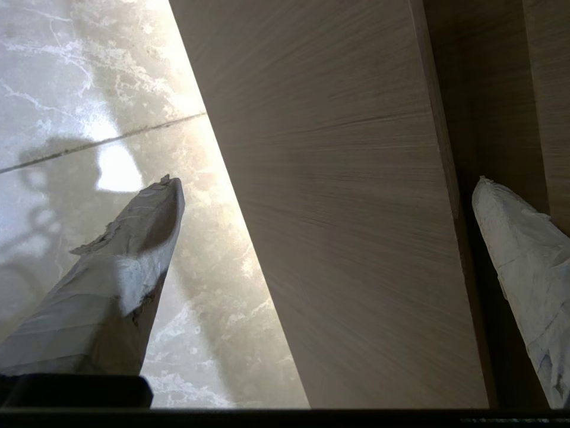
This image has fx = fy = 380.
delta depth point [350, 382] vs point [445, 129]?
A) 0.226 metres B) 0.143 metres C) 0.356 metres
B)
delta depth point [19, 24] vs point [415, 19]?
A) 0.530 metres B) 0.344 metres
B)
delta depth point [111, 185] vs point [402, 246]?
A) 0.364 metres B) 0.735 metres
A)
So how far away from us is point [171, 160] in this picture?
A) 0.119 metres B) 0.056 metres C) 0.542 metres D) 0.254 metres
C)
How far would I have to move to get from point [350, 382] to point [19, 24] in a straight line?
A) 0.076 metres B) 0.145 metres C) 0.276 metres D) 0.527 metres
D)
